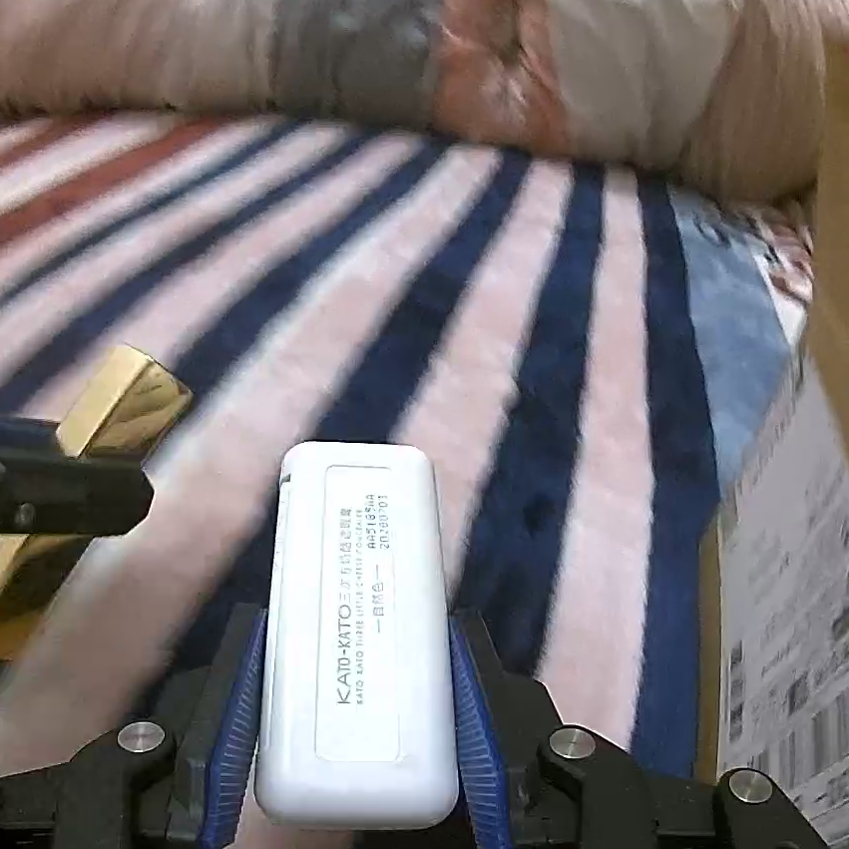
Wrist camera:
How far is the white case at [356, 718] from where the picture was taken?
~10 cm
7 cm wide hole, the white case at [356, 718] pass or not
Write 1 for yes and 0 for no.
1
